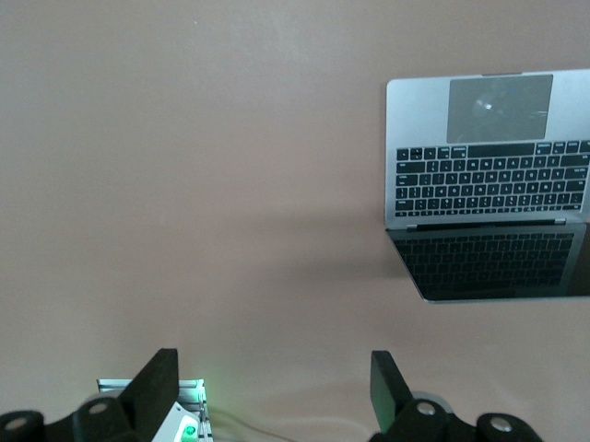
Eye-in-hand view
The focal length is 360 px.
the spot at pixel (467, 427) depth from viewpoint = 10.5 cm
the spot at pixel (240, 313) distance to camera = 58.9 cm
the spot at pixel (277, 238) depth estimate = 54.9 cm
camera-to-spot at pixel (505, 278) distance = 38.5 cm
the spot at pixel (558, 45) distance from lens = 46.1 cm
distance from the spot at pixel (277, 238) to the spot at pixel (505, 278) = 30.8 cm
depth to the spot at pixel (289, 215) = 53.8 cm
